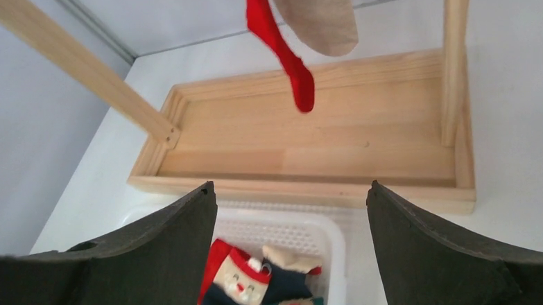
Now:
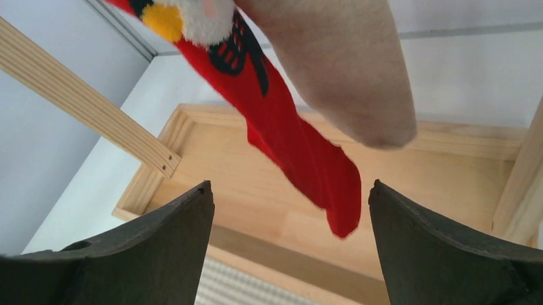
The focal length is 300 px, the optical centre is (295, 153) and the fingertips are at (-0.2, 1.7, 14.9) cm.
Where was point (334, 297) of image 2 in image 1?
[335, 185]
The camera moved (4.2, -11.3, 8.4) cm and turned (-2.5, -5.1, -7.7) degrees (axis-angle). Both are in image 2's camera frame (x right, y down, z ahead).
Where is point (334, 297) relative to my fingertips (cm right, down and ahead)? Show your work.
Same point in image 1: (335, 185)
Lens distortion: small
With the camera's turn undone = (335, 185) rotated by (2.5, 5.1, 7.7) degrees = (358, 179)
Disparity in y = 179 − 297 = -118 px
Pixels from centre = 179 − 153 = 26 px
Depth = (focal length × move down − pixels from centre × move ahead) ÷ disparity = (300 × (-11.3) − 26 × 8.4) ÷ (-118) = (-3390 − 218.4) ÷ (-118) = -3608.4 ÷ (-118) = 30.6 cm
Right of the camera ≈ 4.1 cm
Down from the camera ≈ 14.8 cm
From the fingertips = (right, down, depth) − fingertips = (4.1, 14.8, 30.6) − (-0.2, 1.7, 14.9) = (4.3, 13.1, 15.7) cm
Between the fingers? no
